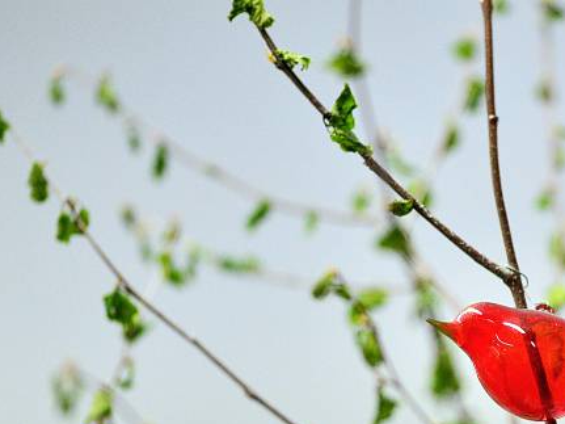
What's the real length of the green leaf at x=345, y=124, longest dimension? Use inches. 1.0
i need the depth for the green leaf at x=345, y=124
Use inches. 19.3
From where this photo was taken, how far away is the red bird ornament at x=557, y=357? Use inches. 19.0
